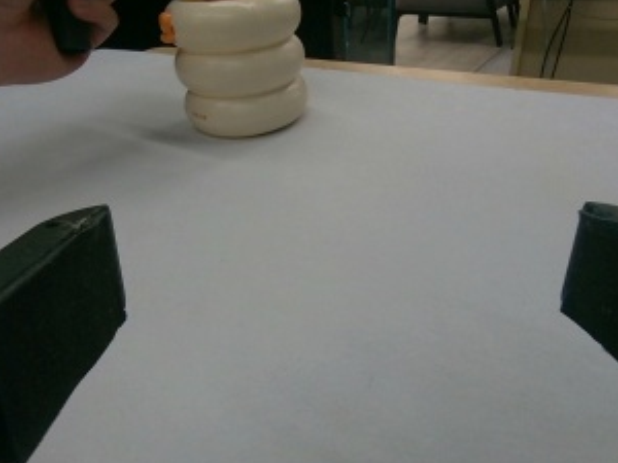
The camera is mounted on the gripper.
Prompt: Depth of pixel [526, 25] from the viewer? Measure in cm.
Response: 135.9 centimetres

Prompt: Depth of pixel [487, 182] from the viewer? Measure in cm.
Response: 27.2 centimetres

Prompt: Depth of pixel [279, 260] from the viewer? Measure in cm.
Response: 22.9 centimetres

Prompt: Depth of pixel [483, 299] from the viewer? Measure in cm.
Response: 19.4 centimetres

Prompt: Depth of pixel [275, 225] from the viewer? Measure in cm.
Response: 25.4 centimetres

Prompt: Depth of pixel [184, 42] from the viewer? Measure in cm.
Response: 31.8 centimetres

